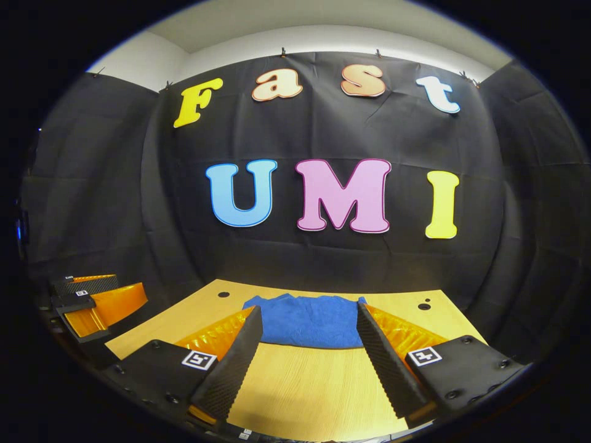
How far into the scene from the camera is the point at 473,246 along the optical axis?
626 mm

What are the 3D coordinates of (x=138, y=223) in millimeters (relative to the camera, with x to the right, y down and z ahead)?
(-776, 5, 749)

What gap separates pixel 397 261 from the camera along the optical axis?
72.6 centimetres

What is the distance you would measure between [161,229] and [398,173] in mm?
1126

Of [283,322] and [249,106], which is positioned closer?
[283,322]

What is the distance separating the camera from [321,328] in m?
0.554

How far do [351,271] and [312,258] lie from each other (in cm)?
18.0

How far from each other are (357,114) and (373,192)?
377 mm

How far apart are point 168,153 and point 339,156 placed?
86.4cm

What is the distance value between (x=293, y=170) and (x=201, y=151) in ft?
1.526

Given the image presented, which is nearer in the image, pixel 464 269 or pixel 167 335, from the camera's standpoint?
pixel 167 335

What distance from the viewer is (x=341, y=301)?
72.9 cm

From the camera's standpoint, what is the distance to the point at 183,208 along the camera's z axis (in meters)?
0.876

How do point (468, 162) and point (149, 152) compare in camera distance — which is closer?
point (468, 162)

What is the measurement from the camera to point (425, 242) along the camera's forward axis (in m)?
0.678

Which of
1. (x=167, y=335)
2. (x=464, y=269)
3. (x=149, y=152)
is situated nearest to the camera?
(x=167, y=335)

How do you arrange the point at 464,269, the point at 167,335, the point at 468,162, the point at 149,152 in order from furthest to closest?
1. the point at 149,152
2. the point at 464,269
3. the point at 468,162
4. the point at 167,335

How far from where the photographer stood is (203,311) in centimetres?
65.6

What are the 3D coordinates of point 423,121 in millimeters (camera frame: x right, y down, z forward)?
(539, -494, 609)

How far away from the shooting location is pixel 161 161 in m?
0.833

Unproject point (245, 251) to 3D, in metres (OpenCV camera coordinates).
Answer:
(-0.227, 0.152, 0.863)

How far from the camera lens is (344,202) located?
28.42 inches

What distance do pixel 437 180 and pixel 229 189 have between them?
0.864 meters
